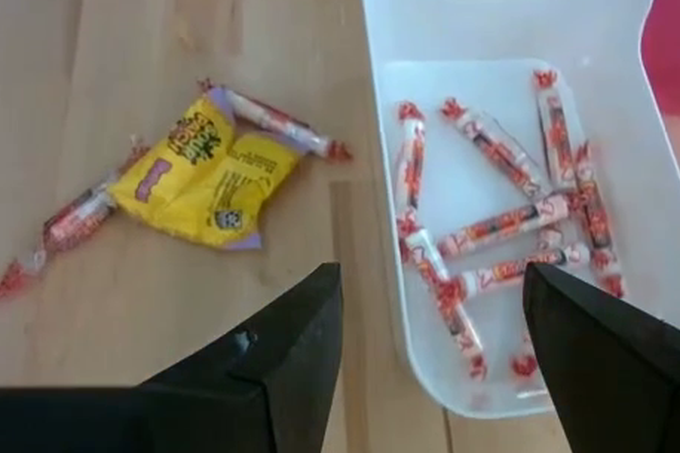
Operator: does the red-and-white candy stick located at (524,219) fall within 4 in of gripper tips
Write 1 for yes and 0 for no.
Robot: 0
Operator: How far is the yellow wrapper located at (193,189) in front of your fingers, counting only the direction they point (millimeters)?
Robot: 110 mm.
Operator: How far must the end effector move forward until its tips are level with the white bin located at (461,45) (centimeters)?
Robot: 19.1 cm.
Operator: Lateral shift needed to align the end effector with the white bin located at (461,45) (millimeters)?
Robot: Right: 23 mm.
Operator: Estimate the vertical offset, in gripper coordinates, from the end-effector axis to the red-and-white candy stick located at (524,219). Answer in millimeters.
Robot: Down: 33 mm.
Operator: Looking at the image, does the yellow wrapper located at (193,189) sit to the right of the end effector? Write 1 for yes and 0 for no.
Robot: 0
